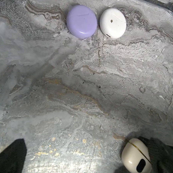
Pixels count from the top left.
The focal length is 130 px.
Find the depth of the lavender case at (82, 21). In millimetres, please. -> The camera is 199 millimetres from the lavender case at (82, 21).
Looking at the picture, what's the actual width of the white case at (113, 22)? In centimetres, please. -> About 4.8 centimetres, judging by the image.
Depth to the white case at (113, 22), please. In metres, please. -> Close to 0.217 metres.
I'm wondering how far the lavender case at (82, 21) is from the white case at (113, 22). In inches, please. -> About 2.1 inches.
